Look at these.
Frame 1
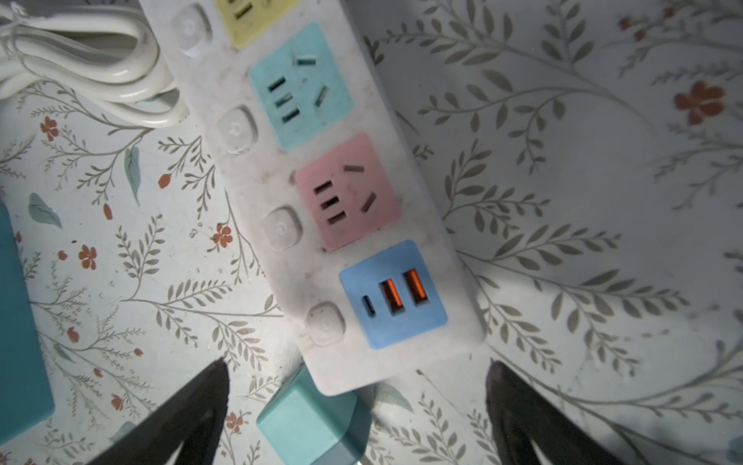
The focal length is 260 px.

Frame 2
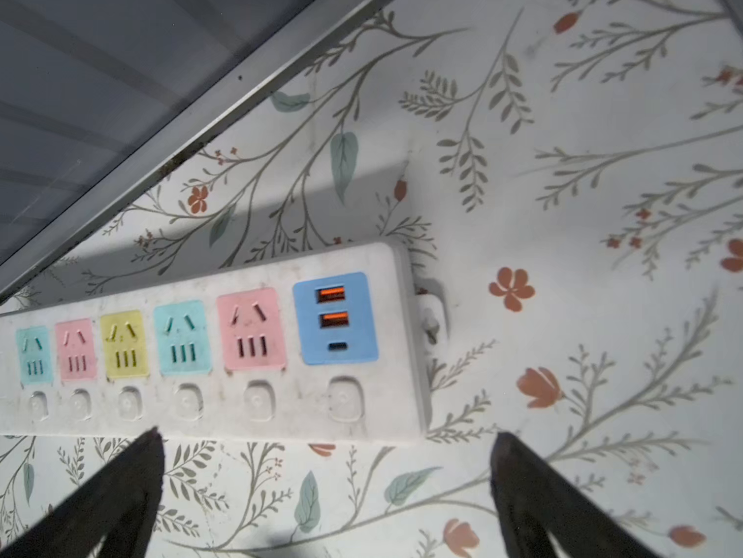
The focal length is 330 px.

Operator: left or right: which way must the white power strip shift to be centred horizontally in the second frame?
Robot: right
